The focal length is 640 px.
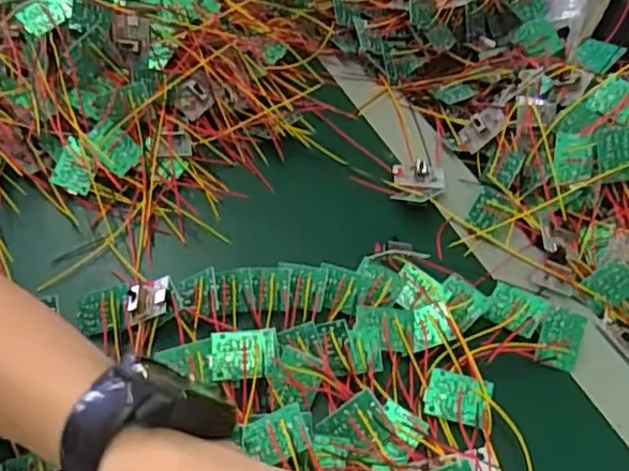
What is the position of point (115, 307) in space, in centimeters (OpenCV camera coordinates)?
(-11.9, 4.3, 37.8)

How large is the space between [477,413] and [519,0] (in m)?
0.387

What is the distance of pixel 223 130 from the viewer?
0.470 metres

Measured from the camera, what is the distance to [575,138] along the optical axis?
423mm

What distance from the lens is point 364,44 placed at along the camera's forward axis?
52.1 cm

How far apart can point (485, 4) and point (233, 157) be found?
11.02 inches

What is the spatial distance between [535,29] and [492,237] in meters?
0.216

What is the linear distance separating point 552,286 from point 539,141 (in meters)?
0.109

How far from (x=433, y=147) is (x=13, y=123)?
0.304m

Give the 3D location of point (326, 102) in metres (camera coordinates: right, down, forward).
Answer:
(0.009, -0.105, 0.498)

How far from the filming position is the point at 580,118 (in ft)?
1.433

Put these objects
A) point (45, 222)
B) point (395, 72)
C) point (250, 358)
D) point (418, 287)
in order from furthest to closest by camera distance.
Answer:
point (395, 72) → point (45, 222) → point (418, 287) → point (250, 358)

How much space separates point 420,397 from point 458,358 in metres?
0.035

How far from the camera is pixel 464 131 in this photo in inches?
19.14

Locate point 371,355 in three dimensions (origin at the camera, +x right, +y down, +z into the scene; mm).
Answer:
(33, 69, 364)

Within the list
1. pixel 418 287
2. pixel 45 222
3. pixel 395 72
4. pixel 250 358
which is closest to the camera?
pixel 250 358

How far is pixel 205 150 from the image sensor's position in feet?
1.509

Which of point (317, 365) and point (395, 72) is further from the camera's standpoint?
point (395, 72)

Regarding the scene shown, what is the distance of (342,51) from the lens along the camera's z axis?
54.2 cm

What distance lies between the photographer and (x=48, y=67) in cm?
43.8

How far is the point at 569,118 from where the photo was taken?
17.29 inches

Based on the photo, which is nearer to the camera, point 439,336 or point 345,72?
point 439,336

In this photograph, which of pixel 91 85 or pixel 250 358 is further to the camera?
pixel 91 85
